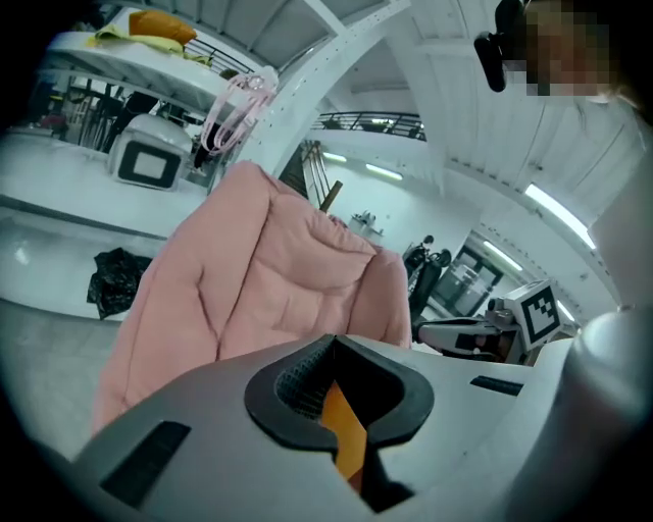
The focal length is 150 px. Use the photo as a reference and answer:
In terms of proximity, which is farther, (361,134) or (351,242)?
(361,134)

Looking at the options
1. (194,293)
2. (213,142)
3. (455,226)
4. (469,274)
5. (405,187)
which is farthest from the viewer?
(469,274)

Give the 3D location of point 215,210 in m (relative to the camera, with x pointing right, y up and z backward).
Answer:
(-0.211, 0.093, -0.242)

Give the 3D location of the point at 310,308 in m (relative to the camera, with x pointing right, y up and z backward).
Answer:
(-0.055, -0.139, -0.434)

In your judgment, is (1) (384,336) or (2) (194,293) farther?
(1) (384,336)

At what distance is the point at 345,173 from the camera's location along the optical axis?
439.0 centimetres

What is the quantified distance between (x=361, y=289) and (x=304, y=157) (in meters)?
5.00

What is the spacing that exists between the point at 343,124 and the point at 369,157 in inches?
54.11

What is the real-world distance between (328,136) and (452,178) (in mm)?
3528

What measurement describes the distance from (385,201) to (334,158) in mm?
2455

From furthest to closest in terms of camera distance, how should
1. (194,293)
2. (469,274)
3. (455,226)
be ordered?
(469,274) → (455,226) → (194,293)

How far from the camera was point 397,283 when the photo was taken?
0.48 meters

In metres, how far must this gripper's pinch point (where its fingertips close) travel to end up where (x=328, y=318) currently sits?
0.35

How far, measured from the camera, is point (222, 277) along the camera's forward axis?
0.27m

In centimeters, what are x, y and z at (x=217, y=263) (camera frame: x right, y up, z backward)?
(-20.8, -0.6, -25.1)

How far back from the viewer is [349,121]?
142.51 inches

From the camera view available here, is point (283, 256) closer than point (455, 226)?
Yes

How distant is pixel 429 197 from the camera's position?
3126mm

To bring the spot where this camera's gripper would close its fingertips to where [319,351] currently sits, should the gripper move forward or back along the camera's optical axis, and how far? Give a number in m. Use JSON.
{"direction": "back", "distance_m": 0.022}

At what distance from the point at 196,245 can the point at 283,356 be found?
24.9 centimetres

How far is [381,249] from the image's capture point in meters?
0.56

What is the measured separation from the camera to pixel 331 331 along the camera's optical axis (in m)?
0.44

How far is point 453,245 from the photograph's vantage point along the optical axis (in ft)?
9.25

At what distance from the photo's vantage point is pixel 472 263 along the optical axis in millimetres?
3843

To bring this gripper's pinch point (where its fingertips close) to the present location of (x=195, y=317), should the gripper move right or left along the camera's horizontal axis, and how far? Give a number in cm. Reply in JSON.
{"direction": "left", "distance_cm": 23.3}

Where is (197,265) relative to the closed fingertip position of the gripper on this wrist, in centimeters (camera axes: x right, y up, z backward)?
(-22.6, 4.5, -10.0)

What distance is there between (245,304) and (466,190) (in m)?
3.81
